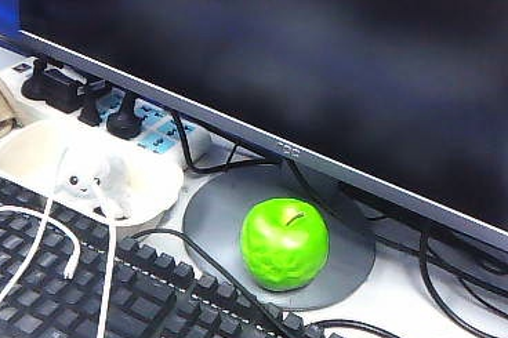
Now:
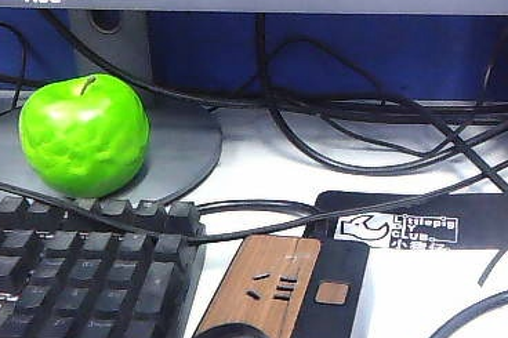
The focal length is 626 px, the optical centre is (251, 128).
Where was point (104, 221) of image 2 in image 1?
[284, 331]
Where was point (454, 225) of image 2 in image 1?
out of view
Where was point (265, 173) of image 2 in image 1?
[400, 303]
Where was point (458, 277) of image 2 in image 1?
out of view
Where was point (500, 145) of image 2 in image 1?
out of view
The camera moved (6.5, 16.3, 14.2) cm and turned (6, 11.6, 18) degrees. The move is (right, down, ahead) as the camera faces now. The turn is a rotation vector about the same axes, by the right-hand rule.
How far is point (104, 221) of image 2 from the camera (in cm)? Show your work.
In image 1: (284, 331)
Lens distortion: small
Corrected for the turn = (284, 331) rotated by (-6, -11.6, -18) degrees = (232, 404)
Shift in y = 404 - 221 = 183 px
Pixels from centre = 404 - 128 = 276 px
Depth = (focal length * move down - pixels from centre * move ahead) / shift = (626 * 16.3 - 276 * 14.2) / 183 = (10203.8 - 3919.2) / 183 = 6284.6 / 183 = 34.3 cm
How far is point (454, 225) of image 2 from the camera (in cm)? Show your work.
In image 1: out of view, so can't triangulate
Depth by eye ~ 38.5 cm
